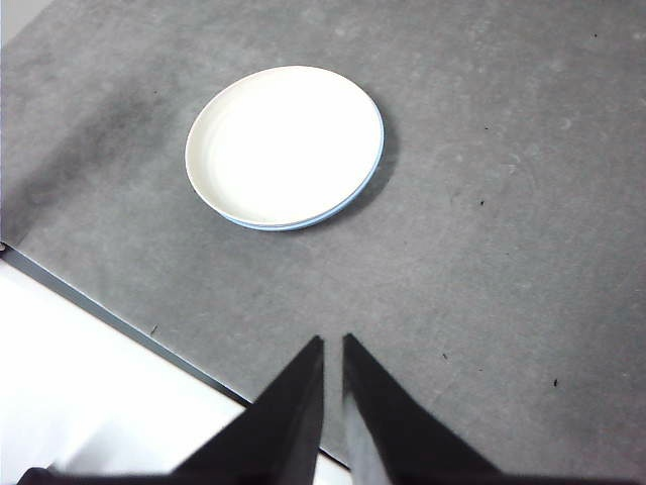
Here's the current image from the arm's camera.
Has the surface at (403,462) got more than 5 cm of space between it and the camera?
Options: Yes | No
Yes
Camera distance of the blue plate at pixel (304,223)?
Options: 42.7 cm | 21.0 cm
42.7 cm
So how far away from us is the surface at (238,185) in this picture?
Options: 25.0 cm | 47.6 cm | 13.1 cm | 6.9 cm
47.6 cm
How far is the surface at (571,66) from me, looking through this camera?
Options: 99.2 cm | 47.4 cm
47.4 cm
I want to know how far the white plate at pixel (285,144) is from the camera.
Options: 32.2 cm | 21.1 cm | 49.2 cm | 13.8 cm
49.2 cm
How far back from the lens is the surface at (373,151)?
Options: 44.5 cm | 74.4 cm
44.5 cm
